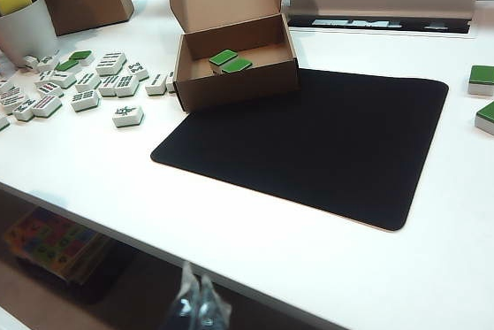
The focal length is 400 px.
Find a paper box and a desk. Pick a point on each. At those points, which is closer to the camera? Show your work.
Paper box: at (244, 88), depth ≈ 65.0 cm
Desk: at (443, 257), depth ≈ 38.9 cm
Comparison: 38.9 < 65.0
Closer: desk
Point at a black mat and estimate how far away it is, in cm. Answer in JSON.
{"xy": [310, 143], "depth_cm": 55.1}
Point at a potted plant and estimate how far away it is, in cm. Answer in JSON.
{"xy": [22, 31], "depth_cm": 91.8}
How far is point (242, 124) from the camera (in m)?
0.618
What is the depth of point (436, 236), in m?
0.407
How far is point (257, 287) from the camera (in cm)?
40.6
